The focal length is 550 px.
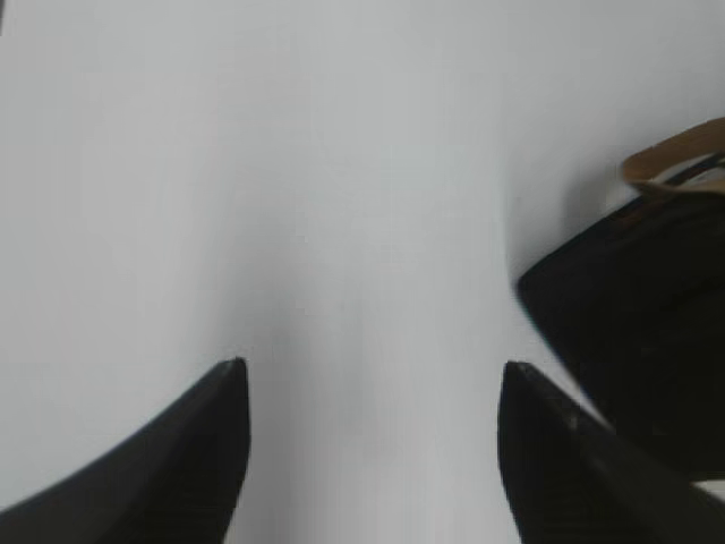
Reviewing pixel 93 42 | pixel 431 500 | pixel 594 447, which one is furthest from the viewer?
pixel 93 42

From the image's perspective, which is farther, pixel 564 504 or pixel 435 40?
pixel 435 40

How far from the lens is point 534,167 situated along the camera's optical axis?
1.277 feet

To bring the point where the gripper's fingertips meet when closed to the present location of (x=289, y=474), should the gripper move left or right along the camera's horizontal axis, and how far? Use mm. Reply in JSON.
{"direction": "left", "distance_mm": 49}

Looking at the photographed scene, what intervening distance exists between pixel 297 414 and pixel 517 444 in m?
0.263

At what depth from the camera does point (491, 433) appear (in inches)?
13.47

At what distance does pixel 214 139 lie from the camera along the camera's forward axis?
1.334ft

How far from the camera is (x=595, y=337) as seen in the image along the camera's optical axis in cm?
35.0

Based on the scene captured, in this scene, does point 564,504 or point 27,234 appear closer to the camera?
point 564,504

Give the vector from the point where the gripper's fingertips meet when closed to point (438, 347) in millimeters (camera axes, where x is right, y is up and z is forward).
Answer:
(45, -26, 238)

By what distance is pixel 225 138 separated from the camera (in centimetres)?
40.6

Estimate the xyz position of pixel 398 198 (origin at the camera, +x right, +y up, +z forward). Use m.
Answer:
(0.023, 0.040, 0.387)

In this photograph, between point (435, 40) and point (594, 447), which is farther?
point (435, 40)

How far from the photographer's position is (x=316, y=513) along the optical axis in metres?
0.336

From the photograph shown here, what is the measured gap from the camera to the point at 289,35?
42.8cm

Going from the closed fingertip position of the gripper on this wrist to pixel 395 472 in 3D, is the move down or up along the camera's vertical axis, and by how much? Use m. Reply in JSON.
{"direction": "down", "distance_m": 0.099}

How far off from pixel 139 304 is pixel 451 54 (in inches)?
11.24

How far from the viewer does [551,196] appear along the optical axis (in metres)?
0.383

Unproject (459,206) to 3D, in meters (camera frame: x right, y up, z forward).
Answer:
(0.065, 0.034, 0.384)

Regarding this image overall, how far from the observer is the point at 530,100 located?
0.404 meters

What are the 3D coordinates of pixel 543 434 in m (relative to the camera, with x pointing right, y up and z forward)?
(0.030, -0.030, 0.093)

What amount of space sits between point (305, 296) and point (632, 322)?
20.9 cm

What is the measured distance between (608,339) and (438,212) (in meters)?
0.135

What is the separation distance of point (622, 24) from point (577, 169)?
127mm

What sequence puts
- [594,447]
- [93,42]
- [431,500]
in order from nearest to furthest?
[594,447] → [431,500] → [93,42]

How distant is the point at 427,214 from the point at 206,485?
305 millimetres

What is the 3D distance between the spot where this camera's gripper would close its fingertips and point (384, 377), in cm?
23.9
